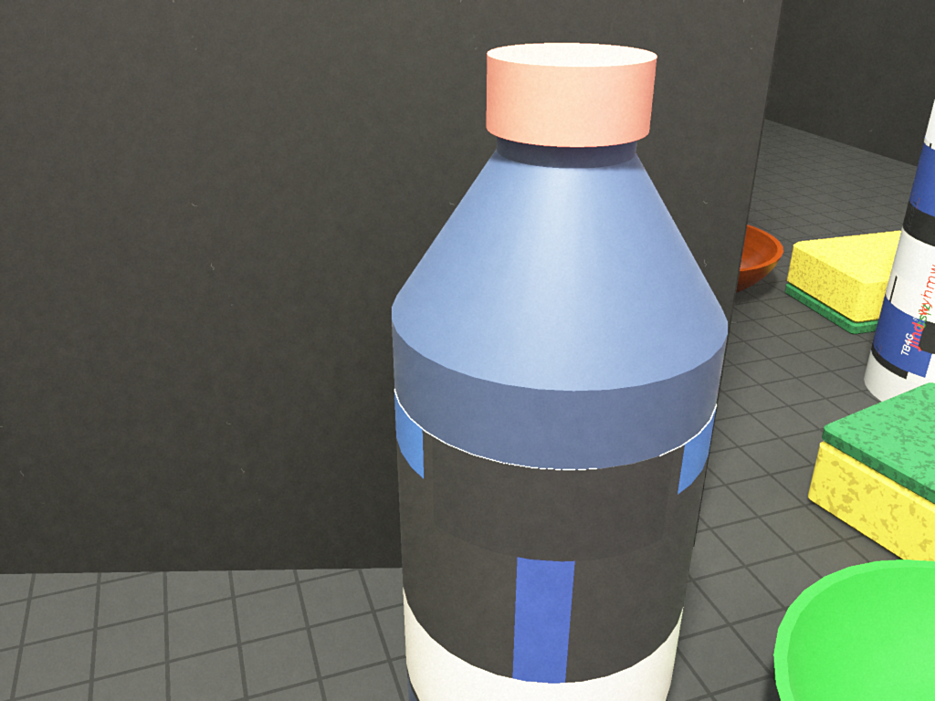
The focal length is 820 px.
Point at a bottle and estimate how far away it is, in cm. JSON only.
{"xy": [553, 401], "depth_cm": 14.1}
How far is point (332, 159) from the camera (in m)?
0.204
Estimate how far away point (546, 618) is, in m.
0.164
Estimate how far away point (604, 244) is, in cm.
14.3
